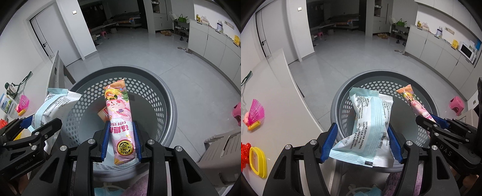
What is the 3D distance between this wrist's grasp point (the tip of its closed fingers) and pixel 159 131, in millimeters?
98

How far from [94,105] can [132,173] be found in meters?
0.250

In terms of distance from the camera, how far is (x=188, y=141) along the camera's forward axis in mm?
647

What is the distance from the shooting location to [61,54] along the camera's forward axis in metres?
1.852

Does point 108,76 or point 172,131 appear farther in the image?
point 108,76

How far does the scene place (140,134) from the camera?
0.093 m

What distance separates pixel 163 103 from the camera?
0.560ft

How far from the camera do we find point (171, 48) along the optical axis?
161.8cm

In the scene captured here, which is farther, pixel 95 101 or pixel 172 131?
pixel 95 101

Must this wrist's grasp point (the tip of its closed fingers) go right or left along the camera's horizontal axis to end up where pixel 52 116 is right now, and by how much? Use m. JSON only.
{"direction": "left", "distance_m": 0.100}

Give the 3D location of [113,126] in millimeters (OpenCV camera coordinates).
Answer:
(-9, 28, 108)

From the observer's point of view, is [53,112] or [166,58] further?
[166,58]

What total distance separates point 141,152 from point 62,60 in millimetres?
2796

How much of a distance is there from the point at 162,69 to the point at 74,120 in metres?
1.396

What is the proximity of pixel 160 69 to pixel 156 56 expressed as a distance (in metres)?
0.456

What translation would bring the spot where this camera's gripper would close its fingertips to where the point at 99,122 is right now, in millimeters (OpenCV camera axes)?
(-79, 35, 198)

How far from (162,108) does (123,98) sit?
9.4 cm

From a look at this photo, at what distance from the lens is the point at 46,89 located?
9.17 inches

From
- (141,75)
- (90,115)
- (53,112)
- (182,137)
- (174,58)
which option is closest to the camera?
(53,112)

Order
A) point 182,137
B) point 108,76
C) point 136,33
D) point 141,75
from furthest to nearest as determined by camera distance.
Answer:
1. point 136,33
2. point 182,137
3. point 108,76
4. point 141,75

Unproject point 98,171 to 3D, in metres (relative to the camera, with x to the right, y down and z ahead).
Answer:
(-0.035, 0.104, 0.111)

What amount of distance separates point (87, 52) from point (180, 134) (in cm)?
248.6

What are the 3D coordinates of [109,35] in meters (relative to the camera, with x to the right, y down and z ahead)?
(-0.460, -2.825, 3.103)

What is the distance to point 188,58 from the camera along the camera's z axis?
1.325 metres

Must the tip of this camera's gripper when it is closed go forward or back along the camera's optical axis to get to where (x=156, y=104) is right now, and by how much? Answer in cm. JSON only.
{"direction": "forward", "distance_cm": 8.7}

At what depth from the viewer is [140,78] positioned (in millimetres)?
224

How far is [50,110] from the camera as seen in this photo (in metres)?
0.105
